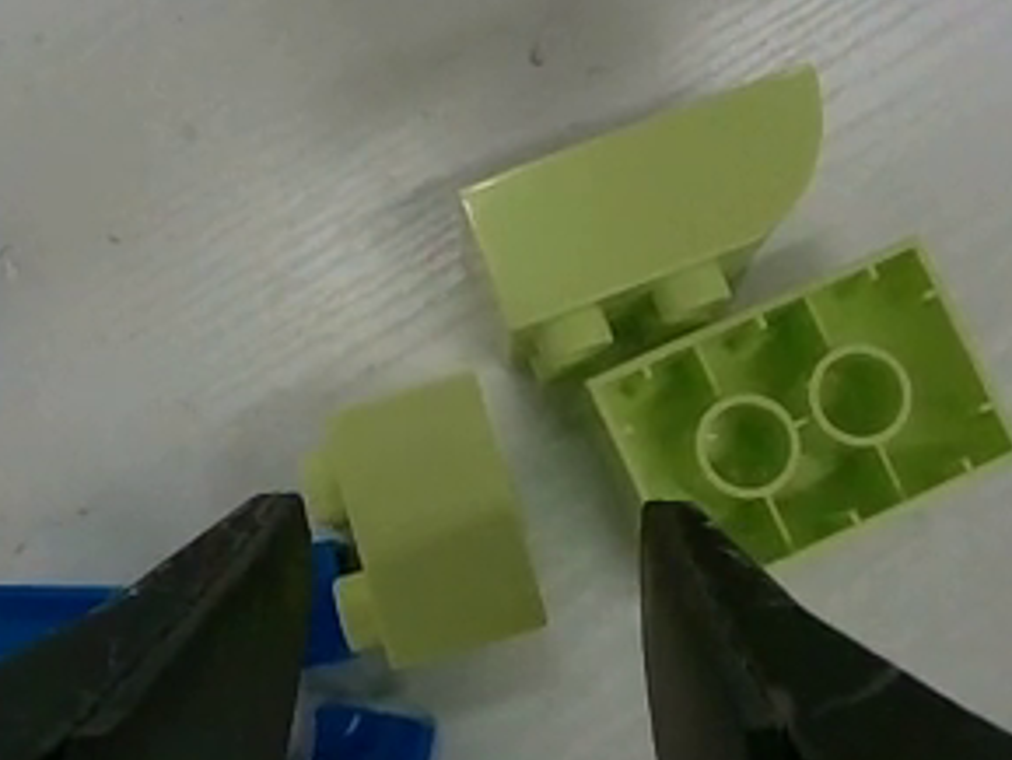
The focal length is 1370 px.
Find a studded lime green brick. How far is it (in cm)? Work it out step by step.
Location: (407, 474)
Endpoints: (383, 400), (456, 652)
Size in the image = √((456 − 383)² + (652 − 400)²) = 262 px
Actual size ≈ 3.1 cm
Depth = focal length × actual size ÷ size in the image = 1370 × 3.1 ÷ 262 = 16.2 cm
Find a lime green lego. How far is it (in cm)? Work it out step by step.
Location: (618, 239)
Endpoints: (496, 290), (811, 174)
Size in the image = √((811 − 496)² + (290 − 174)²) = 336 px
Actual size ≈ 4.2 cm
Depth = focal length × actual size ÷ size in the image = 1370 × 4.2 ÷ 336 = 17.1 cm
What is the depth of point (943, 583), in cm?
19.3
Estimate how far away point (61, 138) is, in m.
0.199
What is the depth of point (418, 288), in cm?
19.7
